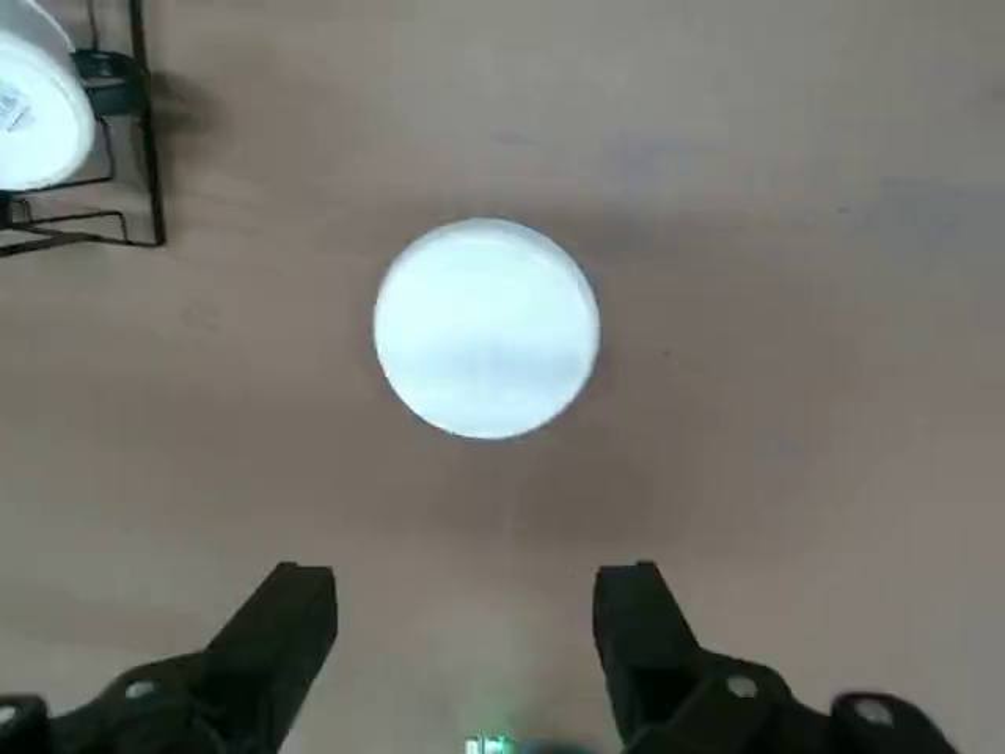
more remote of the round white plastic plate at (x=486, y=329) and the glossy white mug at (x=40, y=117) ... round white plastic plate
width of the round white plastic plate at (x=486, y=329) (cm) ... 17.5
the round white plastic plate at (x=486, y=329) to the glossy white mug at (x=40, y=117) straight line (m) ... 0.296
